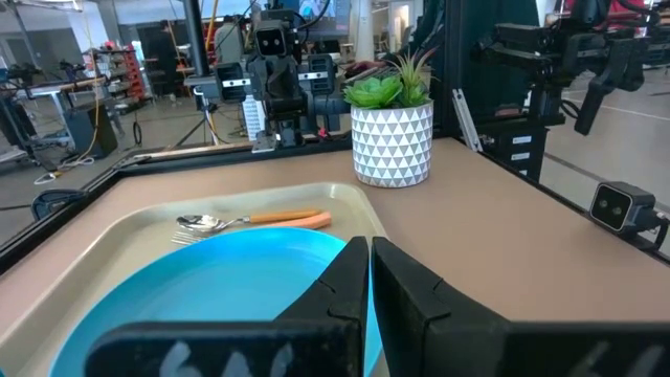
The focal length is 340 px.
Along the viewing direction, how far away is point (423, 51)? About 70 centimetres.
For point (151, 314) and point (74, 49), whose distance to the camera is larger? Point (74, 49), by depth.
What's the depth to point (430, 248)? 39 centimetres.
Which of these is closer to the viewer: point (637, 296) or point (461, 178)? Going with point (637, 296).
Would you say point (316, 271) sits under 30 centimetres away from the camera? No
